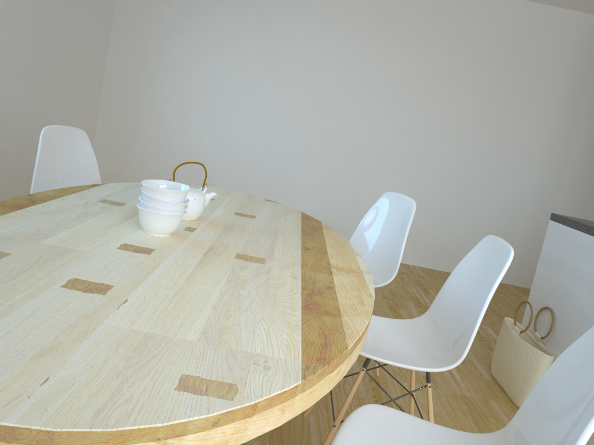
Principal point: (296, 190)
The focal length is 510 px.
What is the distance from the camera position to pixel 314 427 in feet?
6.62

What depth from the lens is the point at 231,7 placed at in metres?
4.84

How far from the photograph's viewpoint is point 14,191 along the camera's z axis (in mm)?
3738

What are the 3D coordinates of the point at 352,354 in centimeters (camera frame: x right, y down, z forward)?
(12, 35, 108)

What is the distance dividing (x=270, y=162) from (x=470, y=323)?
351 cm

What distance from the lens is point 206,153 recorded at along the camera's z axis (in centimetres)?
502

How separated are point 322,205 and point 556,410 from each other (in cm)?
401

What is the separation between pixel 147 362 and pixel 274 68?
434cm

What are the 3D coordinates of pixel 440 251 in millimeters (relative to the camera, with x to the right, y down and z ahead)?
(1434, 610, 5127)

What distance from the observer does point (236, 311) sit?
1.11 metres

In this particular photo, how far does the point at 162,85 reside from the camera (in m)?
4.94

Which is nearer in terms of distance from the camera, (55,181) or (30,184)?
(55,181)

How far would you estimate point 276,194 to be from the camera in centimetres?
507

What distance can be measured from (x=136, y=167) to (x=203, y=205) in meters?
3.42

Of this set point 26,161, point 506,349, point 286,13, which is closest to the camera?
point 506,349

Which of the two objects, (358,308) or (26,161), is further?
(26,161)

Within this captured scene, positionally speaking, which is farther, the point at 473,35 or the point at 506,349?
the point at 473,35

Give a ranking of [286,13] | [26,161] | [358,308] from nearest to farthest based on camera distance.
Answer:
[358,308] < [26,161] < [286,13]

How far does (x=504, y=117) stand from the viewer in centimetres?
496

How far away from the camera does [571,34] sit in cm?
485

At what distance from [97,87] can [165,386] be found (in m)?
4.58

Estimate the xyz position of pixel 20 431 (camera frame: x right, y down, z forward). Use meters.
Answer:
(-0.33, 0.29, 0.62)

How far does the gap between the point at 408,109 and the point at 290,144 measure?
119 centimetres
